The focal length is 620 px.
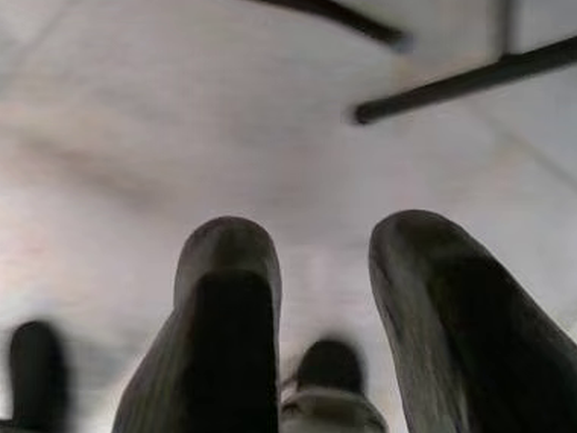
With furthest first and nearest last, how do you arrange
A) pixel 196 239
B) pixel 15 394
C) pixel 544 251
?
pixel 544 251 → pixel 15 394 → pixel 196 239

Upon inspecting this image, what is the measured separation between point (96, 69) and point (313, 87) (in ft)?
0.799

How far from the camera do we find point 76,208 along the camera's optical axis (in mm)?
660

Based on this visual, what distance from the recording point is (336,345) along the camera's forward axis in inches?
25.48

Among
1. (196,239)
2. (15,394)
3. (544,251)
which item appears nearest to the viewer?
(196,239)

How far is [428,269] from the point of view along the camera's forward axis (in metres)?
0.080

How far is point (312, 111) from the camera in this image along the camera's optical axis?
66.7 cm

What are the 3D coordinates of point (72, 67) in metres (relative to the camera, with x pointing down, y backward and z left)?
(-0.168, -0.673, 0.245)

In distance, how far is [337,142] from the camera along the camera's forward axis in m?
0.665

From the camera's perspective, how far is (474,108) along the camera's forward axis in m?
0.670

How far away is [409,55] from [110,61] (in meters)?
0.330

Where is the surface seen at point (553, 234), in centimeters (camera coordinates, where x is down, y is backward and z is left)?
(1.9, -66.6, -27.7)

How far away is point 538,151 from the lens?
670 mm

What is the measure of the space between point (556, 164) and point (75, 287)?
533 mm

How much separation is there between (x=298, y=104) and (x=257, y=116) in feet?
0.152

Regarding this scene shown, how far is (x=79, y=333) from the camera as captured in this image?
65.0cm

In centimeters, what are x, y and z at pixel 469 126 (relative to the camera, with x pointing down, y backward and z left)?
(-9.6, -66.8, -19.2)

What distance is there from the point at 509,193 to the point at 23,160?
1.744 feet

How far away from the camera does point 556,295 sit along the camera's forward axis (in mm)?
663

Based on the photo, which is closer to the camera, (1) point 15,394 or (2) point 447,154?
(1) point 15,394

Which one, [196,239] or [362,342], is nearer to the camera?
[196,239]

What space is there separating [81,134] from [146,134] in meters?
0.074

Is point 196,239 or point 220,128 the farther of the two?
point 220,128
